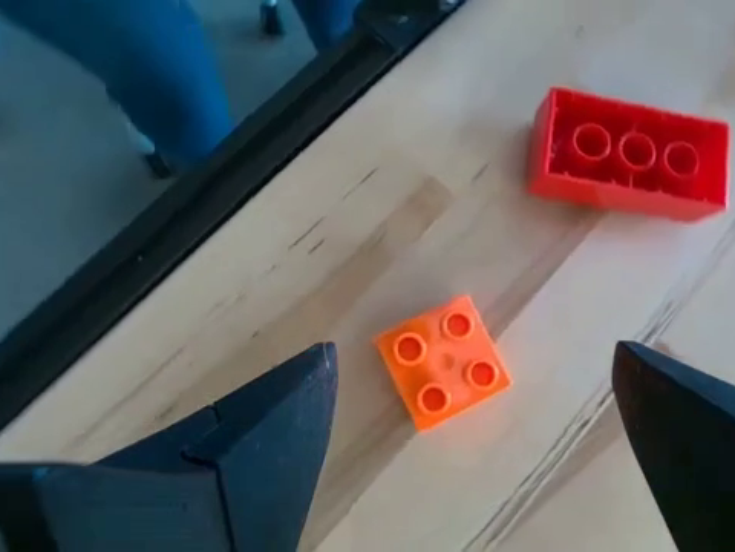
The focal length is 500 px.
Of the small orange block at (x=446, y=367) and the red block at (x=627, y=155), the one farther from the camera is the red block.
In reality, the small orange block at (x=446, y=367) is 0.032 meters wide.
